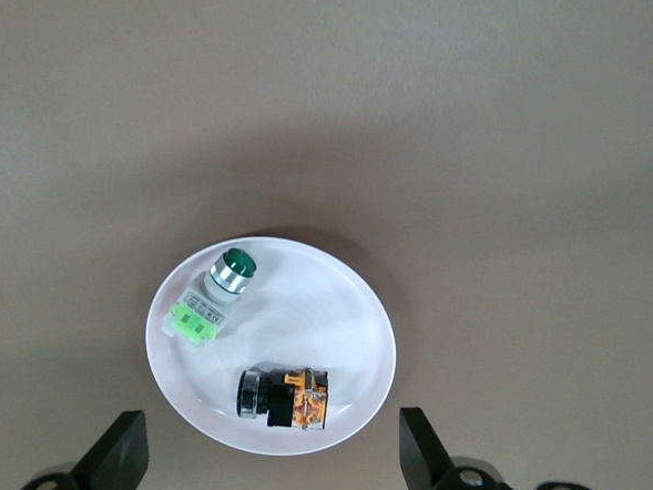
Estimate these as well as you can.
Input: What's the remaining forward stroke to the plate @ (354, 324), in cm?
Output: Around 15.2 centimeters to go.
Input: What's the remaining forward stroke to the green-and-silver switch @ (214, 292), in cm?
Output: Around 12.9 centimeters to go.
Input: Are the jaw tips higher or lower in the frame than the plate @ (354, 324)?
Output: In the frame, the jaw tips appear lower than the plate @ (354, 324).
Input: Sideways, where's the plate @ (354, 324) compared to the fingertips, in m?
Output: 0.052 meters to the right.
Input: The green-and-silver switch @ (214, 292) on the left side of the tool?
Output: yes
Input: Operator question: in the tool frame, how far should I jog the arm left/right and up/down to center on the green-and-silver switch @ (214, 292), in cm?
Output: Go 4.6 centimeters to the left and 2.4 centimeters up.
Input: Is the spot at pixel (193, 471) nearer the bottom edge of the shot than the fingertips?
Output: Yes.
